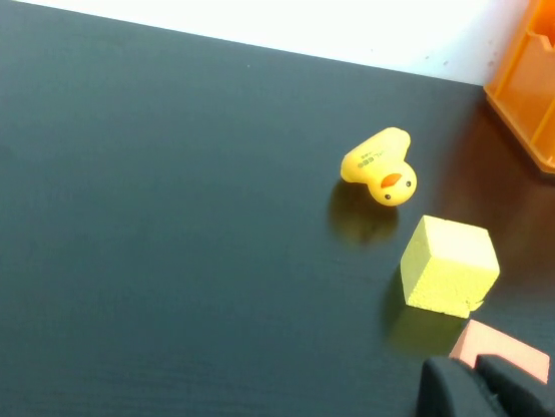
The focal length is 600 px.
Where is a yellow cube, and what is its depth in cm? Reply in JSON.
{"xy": [449, 260], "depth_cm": 30.7}
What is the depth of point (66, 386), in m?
0.25
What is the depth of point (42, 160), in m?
0.37
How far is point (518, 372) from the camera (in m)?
0.10
